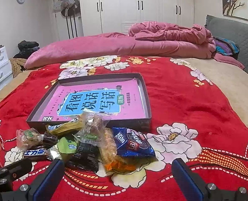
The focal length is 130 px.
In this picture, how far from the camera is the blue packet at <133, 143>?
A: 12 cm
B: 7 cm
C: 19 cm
C
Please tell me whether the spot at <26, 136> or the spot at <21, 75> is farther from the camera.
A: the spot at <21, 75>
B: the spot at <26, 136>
A
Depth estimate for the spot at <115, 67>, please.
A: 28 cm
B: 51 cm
B
